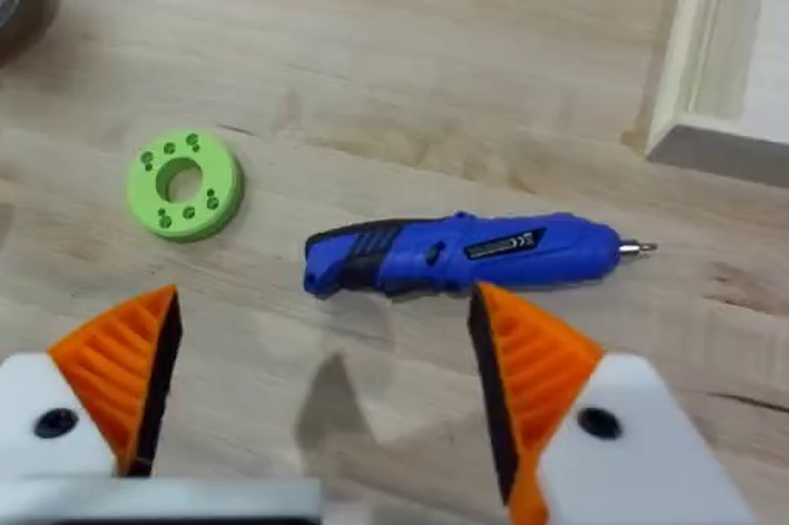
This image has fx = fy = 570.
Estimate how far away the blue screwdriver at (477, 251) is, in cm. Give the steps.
True span ≈ 22.4 cm
Edges: (306, 260), (645, 243)
Span in pixels = sqrt((645 - 306)^2 + (260 - 243)^2) = 339 px
Distance = focal length * true span / span in pixels = 570 * 22.4 / 339 = 37.7 cm
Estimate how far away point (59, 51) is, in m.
0.508
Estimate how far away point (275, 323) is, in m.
0.412
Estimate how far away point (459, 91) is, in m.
0.435
